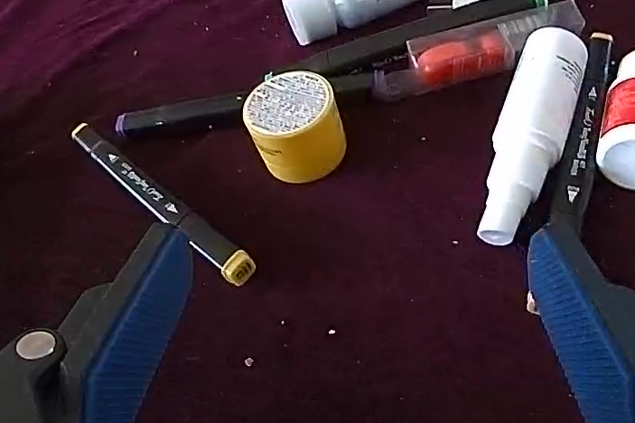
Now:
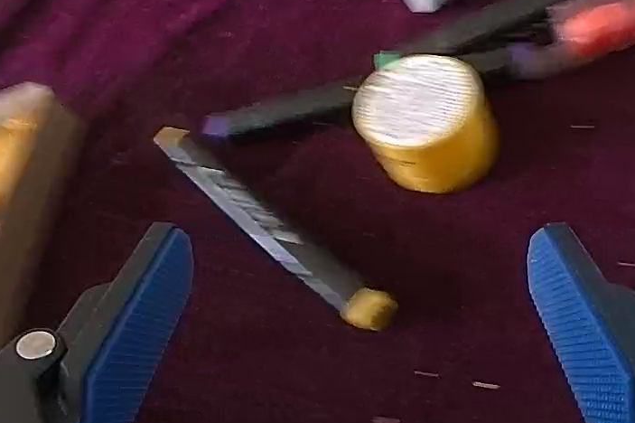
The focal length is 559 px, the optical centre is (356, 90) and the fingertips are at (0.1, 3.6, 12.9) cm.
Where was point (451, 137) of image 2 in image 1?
[310, 131]
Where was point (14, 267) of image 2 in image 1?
out of view
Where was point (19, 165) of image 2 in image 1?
out of view
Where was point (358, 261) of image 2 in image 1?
[231, 232]
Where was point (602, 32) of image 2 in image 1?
[447, 64]
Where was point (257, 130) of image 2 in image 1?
[160, 127]
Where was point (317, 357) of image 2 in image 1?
[194, 309]
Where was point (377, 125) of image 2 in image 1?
[257, 120]
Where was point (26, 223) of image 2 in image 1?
out of view
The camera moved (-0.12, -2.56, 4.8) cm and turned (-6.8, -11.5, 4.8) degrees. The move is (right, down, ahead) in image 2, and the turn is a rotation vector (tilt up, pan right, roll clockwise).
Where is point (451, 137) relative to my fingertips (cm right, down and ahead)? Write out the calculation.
Match in image 1: (310, 131)
Lens distortion: small
Without the rotation = (310, 131) rotated by (6.8, 11.5, -4.8) degrees = (423, 63)
Shift in y = 63 - 137 = -74 px
Pixels from centre = 63 - 90 = -27 px
Depth = (focal length * move down - pixels from centre * move ahead) / shift = (559 * (-2.56) - (-27) * 4.8) / (-74) = (-1431.04 - (-129.6)) / (-74) = -1301.44 / (-74) = 17.6 cm
Right of the camera = (x - centre x) * depth / focal length = (451 - 356) * 17.6 / 559 = 3.0 cm
Down from the camera = (y - centre y) * depth / focal length = (137 - 90) * 17.6 / 559 = 1.5 cm
From the fingertips = (right, down, depth) - fingertips = (3.0, 1.5, 17.6) - (0.1, 3.6, 12.9) = (2.9, -2.1, 4.7) cm
Between the fingers? no
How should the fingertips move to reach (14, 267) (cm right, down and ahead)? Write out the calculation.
Match in image 1: out of view, so can't triangulate
Estimated depth ≈ 25.2 cm
Right of the camera ≈ -18.6 cm
Down from the camera ≈ 9.6 cm
From the fingertips = (right, down, depth) - fingertips = (-18.6, 9.6, 25.2) - (0.1, 3.6, 12.9) = (-18.7, 6.0, 12.3) cm
Between the fingers? no
